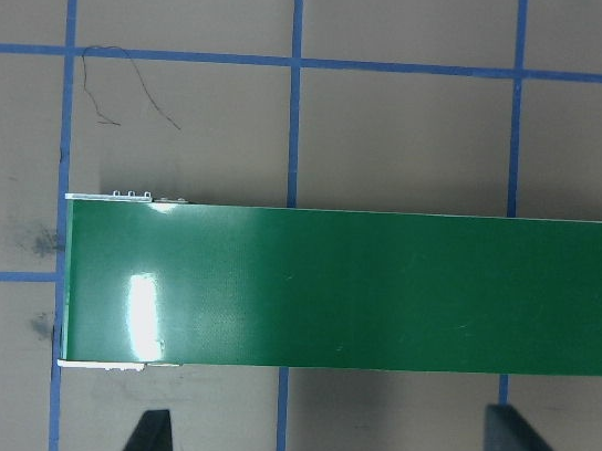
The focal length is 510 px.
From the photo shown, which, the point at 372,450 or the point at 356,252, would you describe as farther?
the point at 372,450

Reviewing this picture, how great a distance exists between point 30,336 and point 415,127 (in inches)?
18.60

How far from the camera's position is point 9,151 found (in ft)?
1.763

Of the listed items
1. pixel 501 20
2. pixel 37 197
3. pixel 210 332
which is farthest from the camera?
pixel 501 20

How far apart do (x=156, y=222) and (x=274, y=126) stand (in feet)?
0.555

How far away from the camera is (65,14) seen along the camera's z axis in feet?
1.785

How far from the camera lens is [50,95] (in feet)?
1.776

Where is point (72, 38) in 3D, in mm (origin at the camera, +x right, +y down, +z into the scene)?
(-245, -201, 544)

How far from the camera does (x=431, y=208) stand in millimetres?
567

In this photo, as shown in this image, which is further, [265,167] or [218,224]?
[265,167]

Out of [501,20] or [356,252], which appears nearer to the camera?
[356,252]

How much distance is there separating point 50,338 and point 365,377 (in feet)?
1.120

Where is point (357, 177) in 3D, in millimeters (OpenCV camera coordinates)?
(62, -52, 562)

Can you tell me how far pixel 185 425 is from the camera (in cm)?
54.4

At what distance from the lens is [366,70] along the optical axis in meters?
0.565

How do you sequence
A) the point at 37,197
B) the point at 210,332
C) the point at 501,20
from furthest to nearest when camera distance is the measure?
1. the point at 501,20
2. the point at 37,197
3. the point at 210,332

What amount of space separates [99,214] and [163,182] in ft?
0.297

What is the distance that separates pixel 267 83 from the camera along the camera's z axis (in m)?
0.557

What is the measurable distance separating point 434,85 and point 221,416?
1.406ft

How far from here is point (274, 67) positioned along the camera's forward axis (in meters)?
0.558

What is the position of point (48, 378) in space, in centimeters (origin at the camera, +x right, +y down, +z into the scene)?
(-27.0, 16.4, 53.5)

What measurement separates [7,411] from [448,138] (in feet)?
1.837

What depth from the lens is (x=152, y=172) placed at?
1.795 feet
